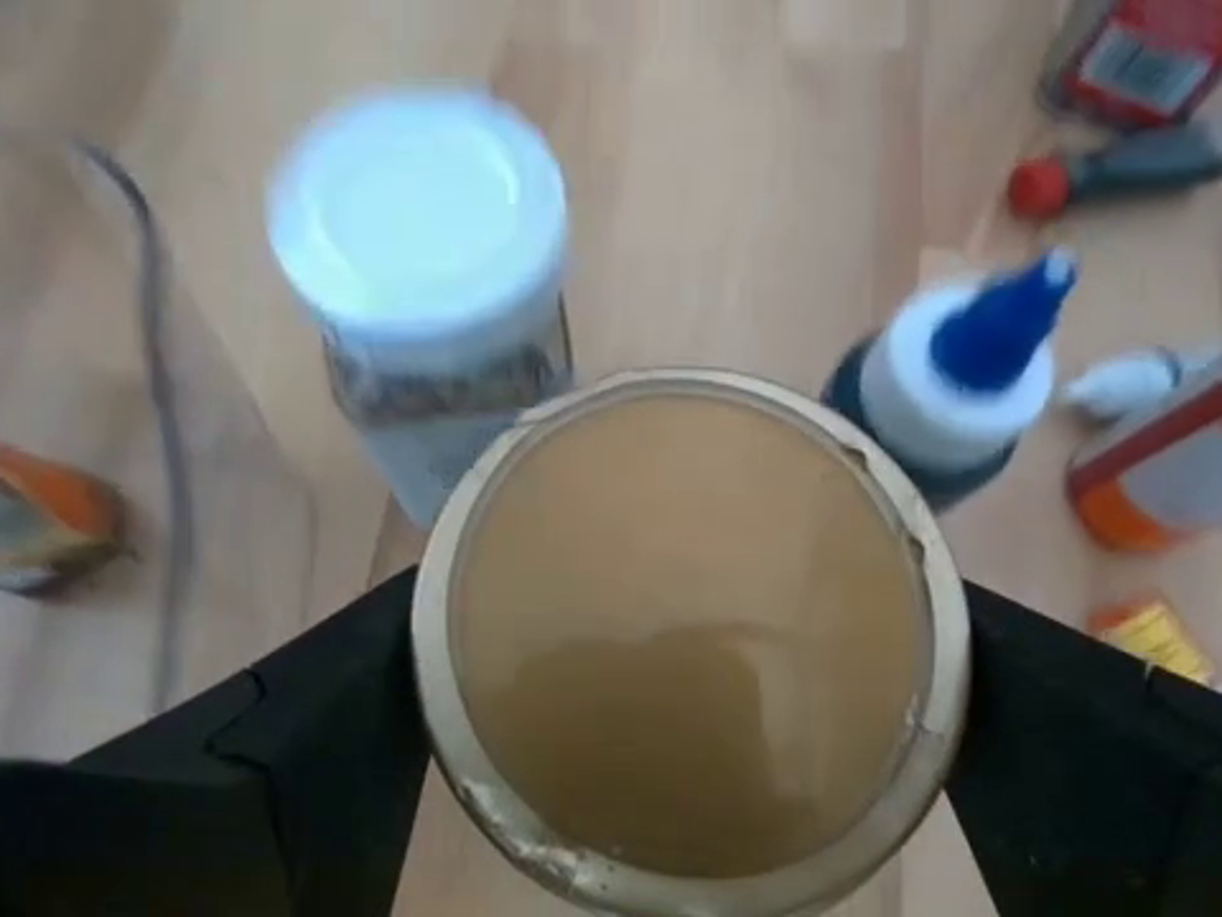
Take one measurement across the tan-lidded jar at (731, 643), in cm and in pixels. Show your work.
Actual size ≈ 5.7 cm
Opposite edges: (413, 643), (968, 643)
Size in pixels = 968 - 413 = 555 px
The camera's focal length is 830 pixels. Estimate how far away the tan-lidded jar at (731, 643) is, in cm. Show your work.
Depth = focal length · actual size / size in pixels = 830 · 5.7 / 555 = 8.5 cm
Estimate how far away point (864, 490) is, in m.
0.093
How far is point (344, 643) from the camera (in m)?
0.082
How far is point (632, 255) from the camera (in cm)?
24.8
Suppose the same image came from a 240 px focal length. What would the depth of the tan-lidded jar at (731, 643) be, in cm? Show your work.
Depth = focal length · actual size / size in pixels = 240 · 5.7 / 555 = 2.5 cm
